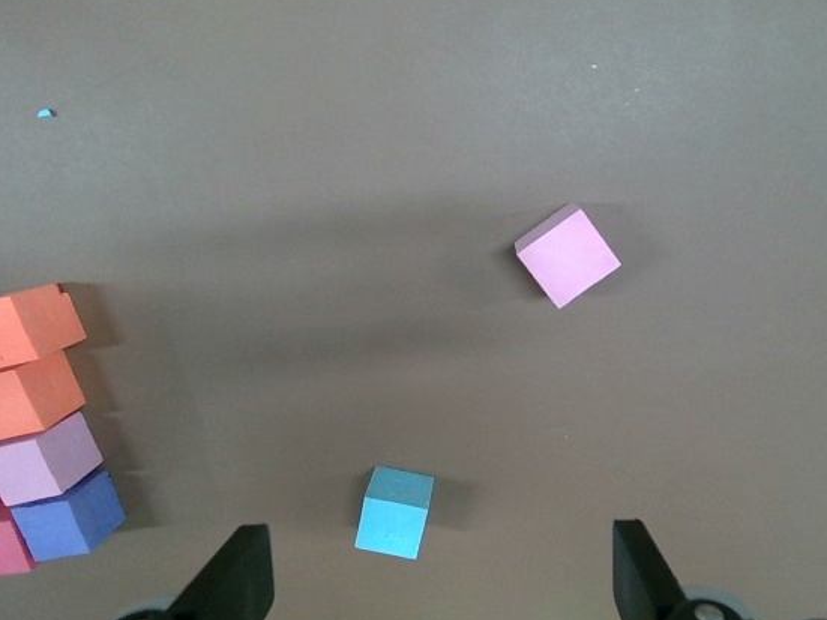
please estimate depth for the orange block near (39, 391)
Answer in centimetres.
About 53.7 cm.

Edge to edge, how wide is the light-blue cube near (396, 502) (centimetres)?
I'd estimate 6.1 cm.

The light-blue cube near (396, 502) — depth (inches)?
Somewhere near 21.6 in.

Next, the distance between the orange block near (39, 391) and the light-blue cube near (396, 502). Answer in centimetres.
It comes to 34.9 cm.

